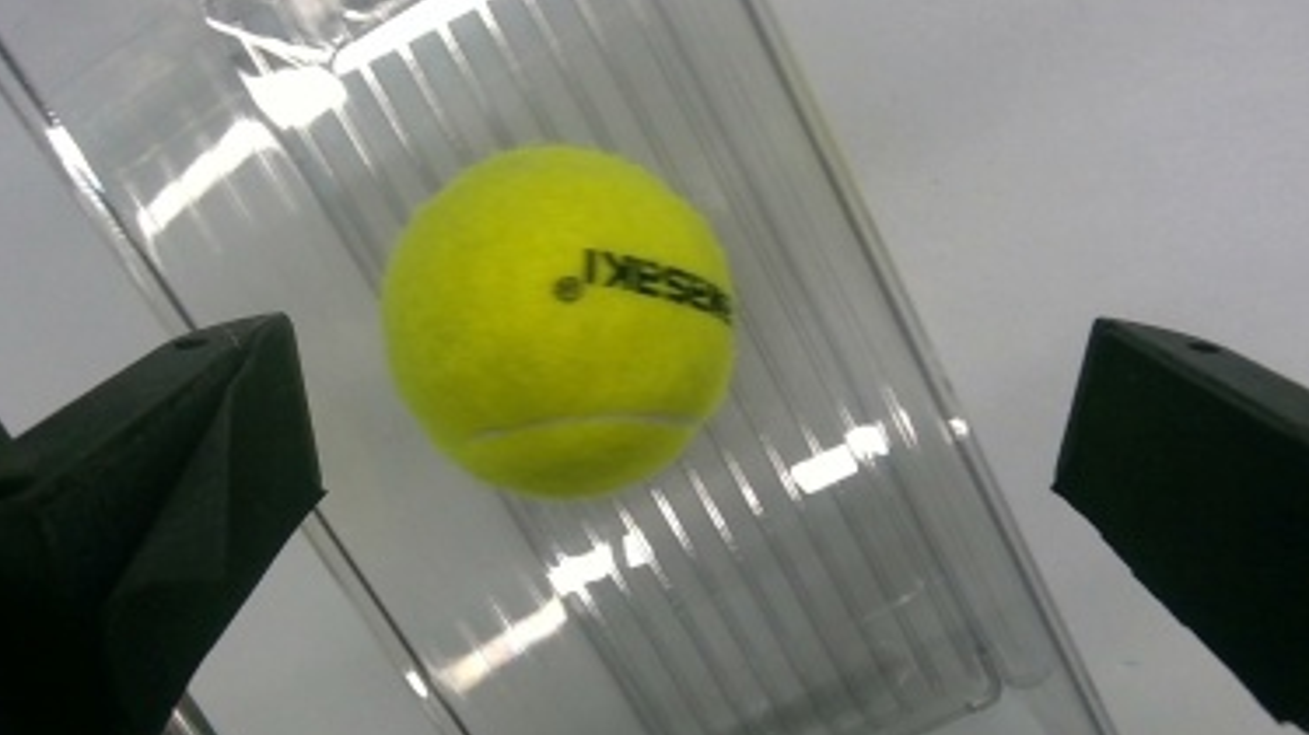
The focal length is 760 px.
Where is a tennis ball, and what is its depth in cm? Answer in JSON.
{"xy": [561, 320], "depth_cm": 11.6}
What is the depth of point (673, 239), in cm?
12.6
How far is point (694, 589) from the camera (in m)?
0.197
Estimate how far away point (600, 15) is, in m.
0.169
